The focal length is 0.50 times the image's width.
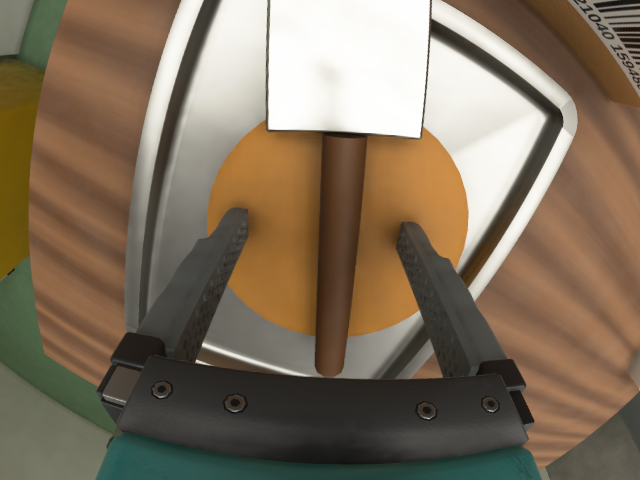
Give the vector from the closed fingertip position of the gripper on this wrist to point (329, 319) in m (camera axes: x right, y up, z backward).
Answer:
(0.003, -0.050, -0.004)

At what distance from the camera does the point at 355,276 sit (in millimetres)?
182

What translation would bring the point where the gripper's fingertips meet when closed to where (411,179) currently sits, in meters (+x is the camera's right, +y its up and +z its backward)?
(0.044, 0.025, 0.013)

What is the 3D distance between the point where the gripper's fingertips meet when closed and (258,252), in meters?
0.039

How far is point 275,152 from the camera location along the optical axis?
0.149 metres

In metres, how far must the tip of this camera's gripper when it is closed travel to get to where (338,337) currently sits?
0.064

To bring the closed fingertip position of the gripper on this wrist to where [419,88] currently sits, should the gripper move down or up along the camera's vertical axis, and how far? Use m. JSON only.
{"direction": "up", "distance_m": 0.059}

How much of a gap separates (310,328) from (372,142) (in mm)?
122

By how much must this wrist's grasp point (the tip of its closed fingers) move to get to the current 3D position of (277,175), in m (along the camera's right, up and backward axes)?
(-0.023, 0.026, 0.013)

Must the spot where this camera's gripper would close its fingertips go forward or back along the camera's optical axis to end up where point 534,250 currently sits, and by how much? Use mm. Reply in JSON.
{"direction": "forward", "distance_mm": 22}

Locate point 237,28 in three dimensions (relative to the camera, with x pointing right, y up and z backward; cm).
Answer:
(-4.1, 10.5, -13.0)

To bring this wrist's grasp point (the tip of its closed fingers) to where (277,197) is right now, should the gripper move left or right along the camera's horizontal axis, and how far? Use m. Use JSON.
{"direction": "left", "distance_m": 0.024}

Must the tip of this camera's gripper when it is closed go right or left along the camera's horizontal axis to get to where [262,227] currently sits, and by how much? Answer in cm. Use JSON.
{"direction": "left", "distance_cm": 3.3}

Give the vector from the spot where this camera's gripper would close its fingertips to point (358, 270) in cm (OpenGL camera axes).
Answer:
(2.0, -2.3, -1.2)

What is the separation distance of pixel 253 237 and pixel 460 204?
4.52 inches

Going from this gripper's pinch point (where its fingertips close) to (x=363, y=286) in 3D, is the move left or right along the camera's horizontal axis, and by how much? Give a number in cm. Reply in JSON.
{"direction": "right", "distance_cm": 2.4}

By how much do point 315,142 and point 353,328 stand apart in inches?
4.71

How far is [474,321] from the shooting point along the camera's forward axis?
0.307 ft

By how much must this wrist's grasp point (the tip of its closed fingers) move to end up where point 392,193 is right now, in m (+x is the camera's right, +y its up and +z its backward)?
(0.035, 0.018, 0.010)

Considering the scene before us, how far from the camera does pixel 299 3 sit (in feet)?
0.345
